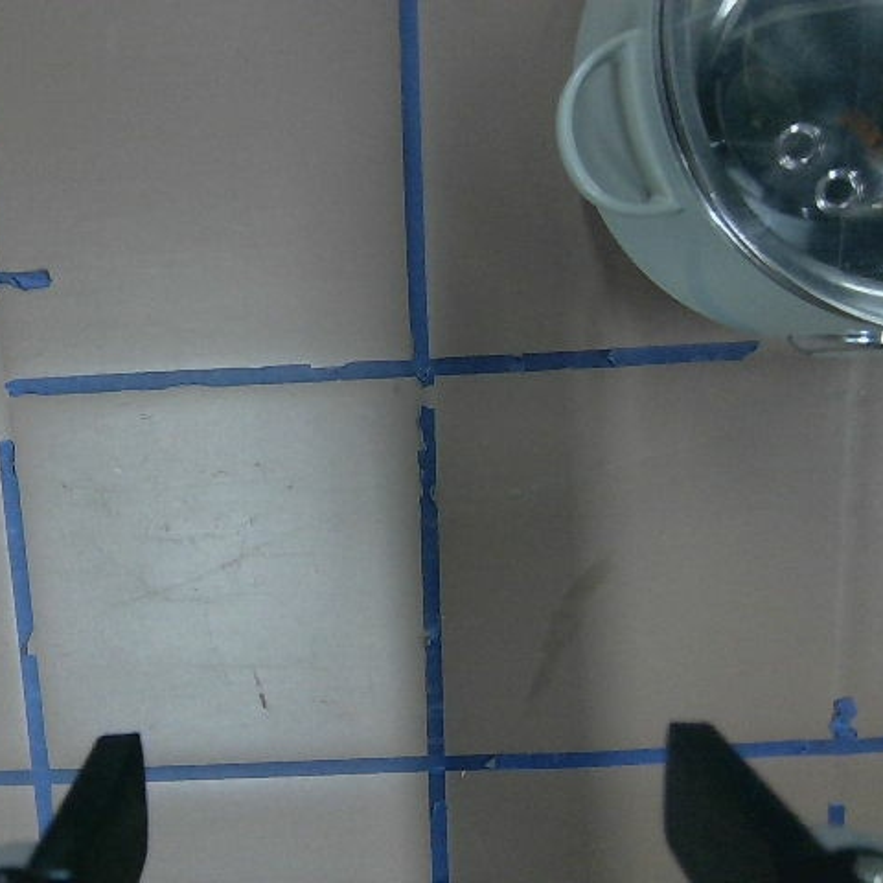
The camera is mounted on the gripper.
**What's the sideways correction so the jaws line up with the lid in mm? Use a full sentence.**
The lateral offset of the lid from the gripper fingertips is 202 millimeters to the right.

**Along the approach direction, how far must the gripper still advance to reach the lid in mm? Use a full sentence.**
The approach-axis offset between the TCP and the lid is 256 millimeters.

